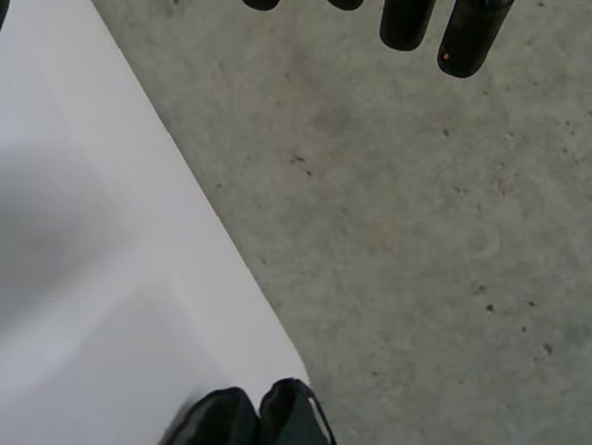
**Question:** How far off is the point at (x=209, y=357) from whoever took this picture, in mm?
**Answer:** around 405 millimeters

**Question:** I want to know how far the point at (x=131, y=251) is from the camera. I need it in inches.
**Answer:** around 14 inches

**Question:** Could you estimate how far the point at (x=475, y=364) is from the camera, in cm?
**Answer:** around 59 centimeters

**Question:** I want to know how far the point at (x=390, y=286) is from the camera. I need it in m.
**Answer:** around 0.57 meters

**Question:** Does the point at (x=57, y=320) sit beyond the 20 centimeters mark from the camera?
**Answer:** yes

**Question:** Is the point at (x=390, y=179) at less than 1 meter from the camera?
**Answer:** yes

